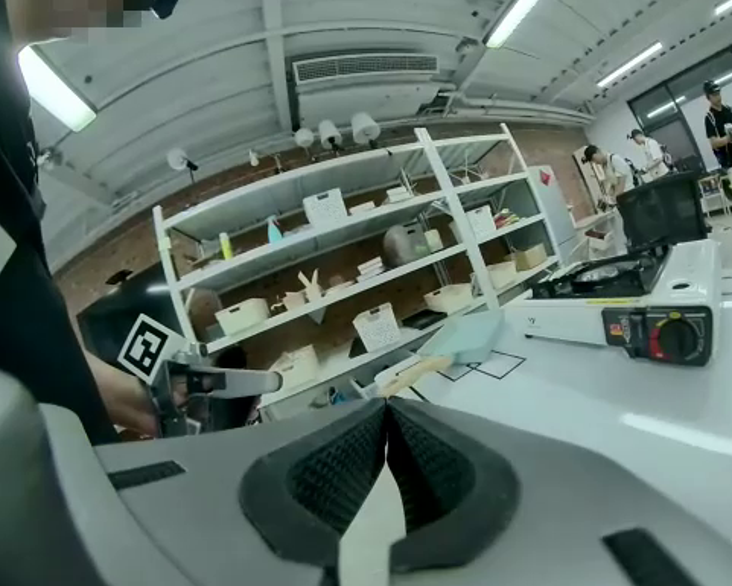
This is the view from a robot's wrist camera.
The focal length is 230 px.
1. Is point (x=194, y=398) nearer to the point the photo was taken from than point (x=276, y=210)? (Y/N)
Y
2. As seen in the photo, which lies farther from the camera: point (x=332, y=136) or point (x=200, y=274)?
Point (x=332, y=136)
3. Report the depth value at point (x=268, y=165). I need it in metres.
1.94 metres
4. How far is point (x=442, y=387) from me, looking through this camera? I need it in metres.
0.38 metres
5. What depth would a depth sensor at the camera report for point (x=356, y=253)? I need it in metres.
2.01 metres
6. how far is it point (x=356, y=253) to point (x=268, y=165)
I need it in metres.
1.21 metres
